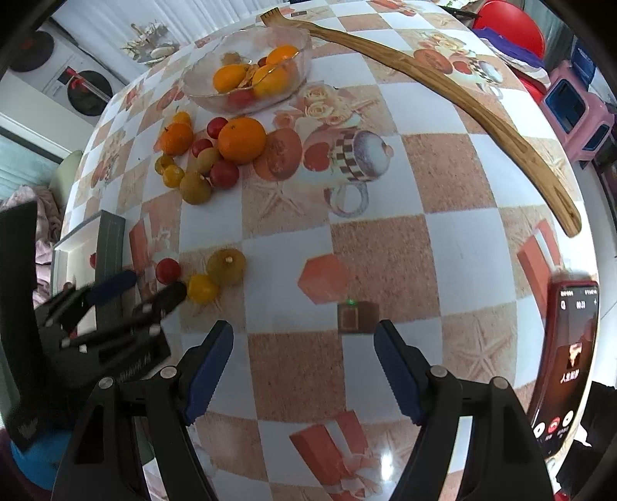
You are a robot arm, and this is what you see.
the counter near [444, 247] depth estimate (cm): 13.2
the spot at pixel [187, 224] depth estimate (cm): 18.5
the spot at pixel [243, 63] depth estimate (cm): 19.8
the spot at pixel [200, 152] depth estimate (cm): 18.0
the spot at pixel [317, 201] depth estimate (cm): 15.8
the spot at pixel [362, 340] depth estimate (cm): 13.7
